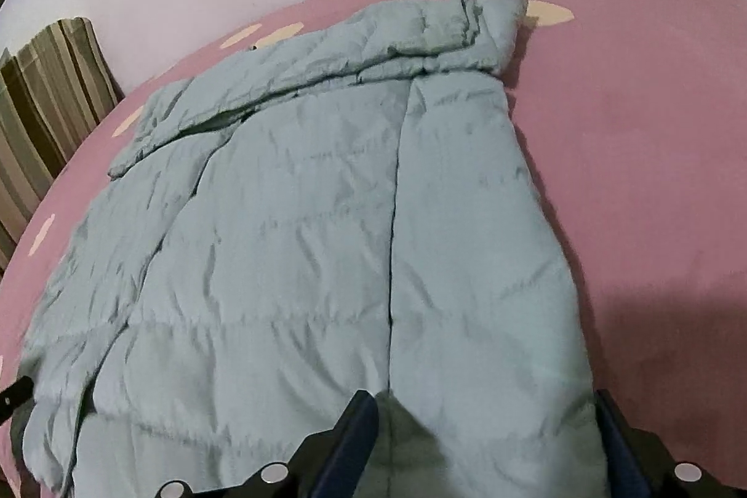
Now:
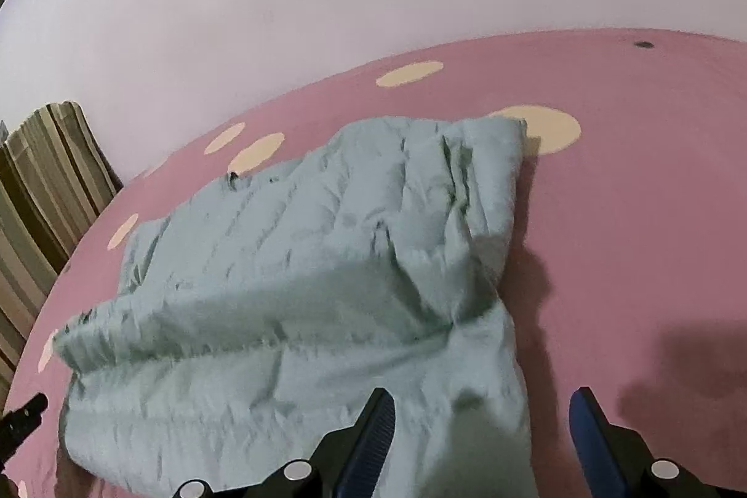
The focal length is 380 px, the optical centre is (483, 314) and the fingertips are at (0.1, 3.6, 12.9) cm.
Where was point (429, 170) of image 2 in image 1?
[448, 13]
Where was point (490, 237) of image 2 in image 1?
[496, 47]
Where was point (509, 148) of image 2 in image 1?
[513, 8]
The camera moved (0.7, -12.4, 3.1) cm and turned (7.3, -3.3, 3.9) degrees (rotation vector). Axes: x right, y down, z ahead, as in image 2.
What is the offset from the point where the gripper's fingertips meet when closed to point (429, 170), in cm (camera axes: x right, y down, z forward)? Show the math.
In image 1: (448, 13)
Lens distortion: too large to triangulate
Depth ~ 26.9 cm
Right of the camera ~ -4.0 cm
Down from the camera ~ -10.8 cm
Offset = (right, down, depth) - fingertips = (-4.0, -10.8, 26.9) - (0.1, 3.6, 12.9) = (-4.1, -14.4, 14.0) cm
Would closing now pinch that exact spot? no
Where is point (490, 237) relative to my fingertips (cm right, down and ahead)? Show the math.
In image 1: (496, 47)
Lens distortion: too large to triangulate
Depth ~ 22.2 cm
Right of the camera = (x - centre x) * depth / focal length = (490 - 483) * 22.2 / 380 = 0.4 cm
Down from the camera = (y - centre y) * depth / focal length = (237 - 314) * 22.2 / 380 = -4.5 cm
Offset = (right, down, depth) - fingertips = (0.4, -4.5, 22.2) - (0.1, 3.6, 12.9) = (0.3, -8.1, 9.3) cm
Would closing now pinch that exact spot? no
